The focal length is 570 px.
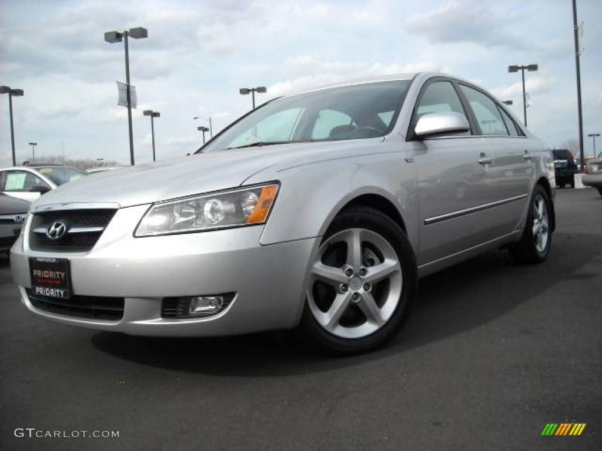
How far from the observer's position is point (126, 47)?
2039 centimetres

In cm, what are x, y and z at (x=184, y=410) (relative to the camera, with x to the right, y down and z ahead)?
(-46, 74, 229)

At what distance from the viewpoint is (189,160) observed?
3.23 m

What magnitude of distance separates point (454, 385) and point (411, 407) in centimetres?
29

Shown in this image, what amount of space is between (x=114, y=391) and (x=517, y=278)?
10.7ft

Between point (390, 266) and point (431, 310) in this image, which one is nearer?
point (390, 266)

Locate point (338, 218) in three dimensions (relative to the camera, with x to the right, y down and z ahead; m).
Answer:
(0.18, -0.04, 2.77)

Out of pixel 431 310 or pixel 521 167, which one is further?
pixel 521 167

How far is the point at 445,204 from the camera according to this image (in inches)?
139

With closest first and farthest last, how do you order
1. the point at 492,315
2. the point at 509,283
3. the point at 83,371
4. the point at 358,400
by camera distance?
the point at 358,400, the point at 83,371, the point at 492,315, the point at 509,283

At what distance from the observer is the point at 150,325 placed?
96.8 inches

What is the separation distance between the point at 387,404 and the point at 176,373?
1030mm

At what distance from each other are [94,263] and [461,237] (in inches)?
92.0

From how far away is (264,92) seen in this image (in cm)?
3581

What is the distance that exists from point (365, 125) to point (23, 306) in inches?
117

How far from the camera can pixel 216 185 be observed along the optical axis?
250 centimetres

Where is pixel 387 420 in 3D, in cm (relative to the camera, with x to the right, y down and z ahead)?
(32, 72, 212)

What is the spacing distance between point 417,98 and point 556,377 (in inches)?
74.2

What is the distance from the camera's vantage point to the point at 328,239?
2.71m

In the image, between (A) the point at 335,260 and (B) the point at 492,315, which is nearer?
(A) the point at 335,260

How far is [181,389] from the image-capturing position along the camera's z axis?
99.0 inches

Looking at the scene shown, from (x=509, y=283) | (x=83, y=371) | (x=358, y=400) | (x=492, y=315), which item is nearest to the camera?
(x=358, y=400)

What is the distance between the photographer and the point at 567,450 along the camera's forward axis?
6.11 ft
